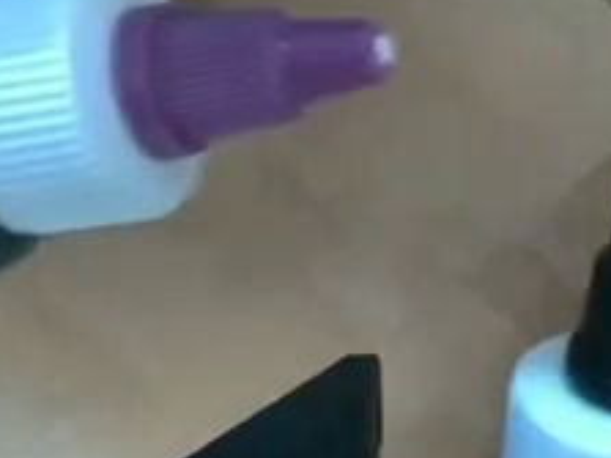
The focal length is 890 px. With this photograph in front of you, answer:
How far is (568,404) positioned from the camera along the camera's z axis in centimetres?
9.1

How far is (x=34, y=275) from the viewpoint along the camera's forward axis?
0.436 ft

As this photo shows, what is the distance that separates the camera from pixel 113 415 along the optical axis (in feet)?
0.456

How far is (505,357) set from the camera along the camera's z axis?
11.7 centimetres

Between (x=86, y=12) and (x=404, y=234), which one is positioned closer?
(x=86, y=12)

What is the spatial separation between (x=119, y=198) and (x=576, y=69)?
0.169 feet

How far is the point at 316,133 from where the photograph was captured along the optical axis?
113 mm

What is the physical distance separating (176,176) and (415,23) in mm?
33

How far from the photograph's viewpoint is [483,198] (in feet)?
0.359

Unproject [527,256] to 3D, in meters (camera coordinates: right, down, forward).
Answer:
(0.028, 0.003, 0.111)

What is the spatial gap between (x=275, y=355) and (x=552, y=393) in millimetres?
45

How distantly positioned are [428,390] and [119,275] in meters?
0.045

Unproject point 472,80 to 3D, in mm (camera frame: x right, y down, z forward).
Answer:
(20, -17, 104)

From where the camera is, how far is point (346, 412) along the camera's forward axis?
0.090 metres

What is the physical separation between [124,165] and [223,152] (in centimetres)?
2.8

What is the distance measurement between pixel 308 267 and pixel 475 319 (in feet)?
0.075

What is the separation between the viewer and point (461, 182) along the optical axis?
0.360 feet

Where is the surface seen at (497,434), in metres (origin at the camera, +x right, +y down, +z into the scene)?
(0.027, 0.029, 0.122)

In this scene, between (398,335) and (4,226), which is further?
(398,335)

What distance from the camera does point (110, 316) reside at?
0.434 feet

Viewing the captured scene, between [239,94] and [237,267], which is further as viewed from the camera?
[237,267]
